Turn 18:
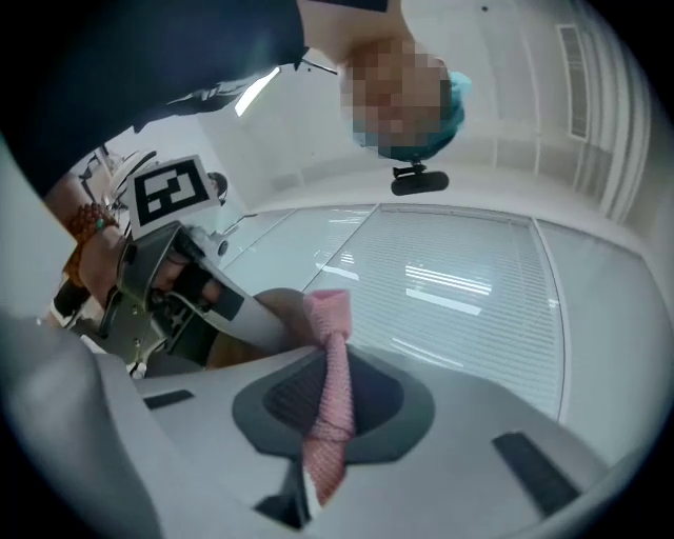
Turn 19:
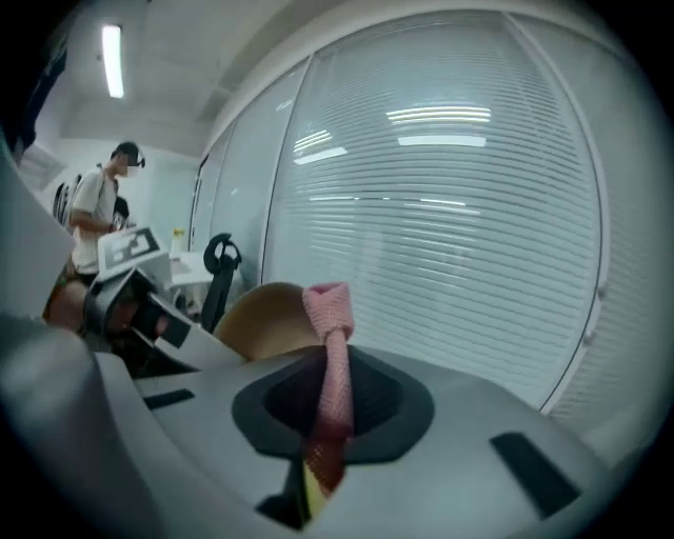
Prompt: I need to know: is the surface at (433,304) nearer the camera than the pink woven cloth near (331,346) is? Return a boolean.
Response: false

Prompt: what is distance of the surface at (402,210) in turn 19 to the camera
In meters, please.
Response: 0.36 meters

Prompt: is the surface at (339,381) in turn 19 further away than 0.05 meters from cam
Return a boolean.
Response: true

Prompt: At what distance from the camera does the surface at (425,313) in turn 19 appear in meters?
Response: 0.34 meters

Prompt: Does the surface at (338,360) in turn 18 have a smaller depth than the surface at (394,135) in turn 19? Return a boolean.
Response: true

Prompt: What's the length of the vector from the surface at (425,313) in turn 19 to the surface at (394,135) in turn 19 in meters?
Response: 0.48 meters

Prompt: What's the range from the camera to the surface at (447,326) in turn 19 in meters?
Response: 0.31 meters

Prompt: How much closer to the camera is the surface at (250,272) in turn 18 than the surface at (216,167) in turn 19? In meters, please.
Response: 0.19 meters

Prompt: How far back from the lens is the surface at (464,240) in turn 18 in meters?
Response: 0.66 meters

